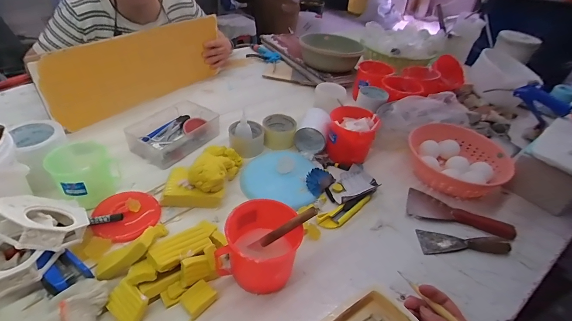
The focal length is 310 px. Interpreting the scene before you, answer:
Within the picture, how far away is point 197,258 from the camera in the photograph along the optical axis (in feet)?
1.607

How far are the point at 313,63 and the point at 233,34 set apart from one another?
67.87 inches

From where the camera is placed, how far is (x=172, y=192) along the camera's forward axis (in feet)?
2.022

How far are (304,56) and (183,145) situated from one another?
0.644 meters

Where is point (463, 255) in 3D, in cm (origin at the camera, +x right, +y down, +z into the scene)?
(33.9, 18.1, 59.4)

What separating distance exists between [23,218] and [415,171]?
0.762 meters

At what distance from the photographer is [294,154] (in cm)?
76.6

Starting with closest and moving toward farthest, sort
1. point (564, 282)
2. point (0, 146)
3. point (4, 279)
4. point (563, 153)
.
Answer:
point (4, 279), point (0, 146), point (563, 153), point (564, 282)

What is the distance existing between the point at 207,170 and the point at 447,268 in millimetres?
487

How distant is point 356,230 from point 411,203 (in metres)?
0.163

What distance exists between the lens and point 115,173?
0.627 metres

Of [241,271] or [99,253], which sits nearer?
[241,271]

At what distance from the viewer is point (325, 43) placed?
1.266 metres

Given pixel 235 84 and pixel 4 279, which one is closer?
pixel 4 279

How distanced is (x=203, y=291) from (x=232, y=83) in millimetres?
749

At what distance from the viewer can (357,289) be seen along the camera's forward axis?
526mm

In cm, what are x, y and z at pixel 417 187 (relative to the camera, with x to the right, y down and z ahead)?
(31.5, 6.6, 74.9)

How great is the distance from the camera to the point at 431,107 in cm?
79.7

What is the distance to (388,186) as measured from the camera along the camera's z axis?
727mm

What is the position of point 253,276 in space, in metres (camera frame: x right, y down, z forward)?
(-0.048, 0.173, 0.464)

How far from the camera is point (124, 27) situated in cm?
98.3

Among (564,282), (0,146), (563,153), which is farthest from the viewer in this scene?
(564,282)

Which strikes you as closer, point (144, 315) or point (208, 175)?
point (144, 315)
